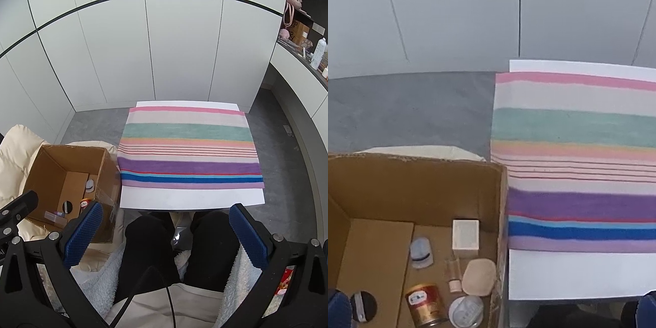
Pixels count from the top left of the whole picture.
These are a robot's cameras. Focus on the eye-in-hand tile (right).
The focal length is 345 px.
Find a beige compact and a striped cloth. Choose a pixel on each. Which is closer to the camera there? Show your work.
Beige compact: at (480, 277), depth ≈ 54.6 cm
Striped cloth: at (630, 165), depth ≈ 60.9 cm
Compare the depths: 54.6 < 60.9
Closer to the camera: beige compact
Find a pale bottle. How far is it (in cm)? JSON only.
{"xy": [421, 252], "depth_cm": 57.7}
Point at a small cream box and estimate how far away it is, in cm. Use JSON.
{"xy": [466, 235], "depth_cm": 55.9}
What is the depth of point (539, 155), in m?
0.624
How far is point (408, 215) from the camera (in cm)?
58.3
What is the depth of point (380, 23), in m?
1.271
